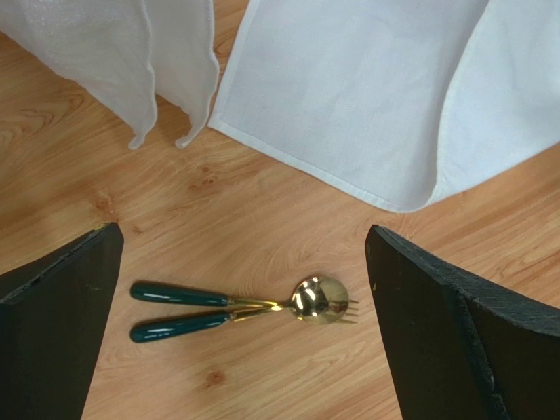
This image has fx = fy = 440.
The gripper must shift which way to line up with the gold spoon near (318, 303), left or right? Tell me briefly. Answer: Right, as far as I can tell.
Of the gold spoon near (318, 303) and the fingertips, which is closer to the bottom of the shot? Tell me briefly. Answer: The gold spoon near (318, 303) is closer to the bottom edge than the fingertips.
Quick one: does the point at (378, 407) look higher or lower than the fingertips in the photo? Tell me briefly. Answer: In the photo, the point at (378, 407) appears lower than the fingertips.
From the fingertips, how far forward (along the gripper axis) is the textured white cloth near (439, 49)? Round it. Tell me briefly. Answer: 0.29 metres in the pointing direction.
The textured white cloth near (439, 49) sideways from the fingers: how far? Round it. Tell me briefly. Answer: Maybe 0.19 metres to the right.
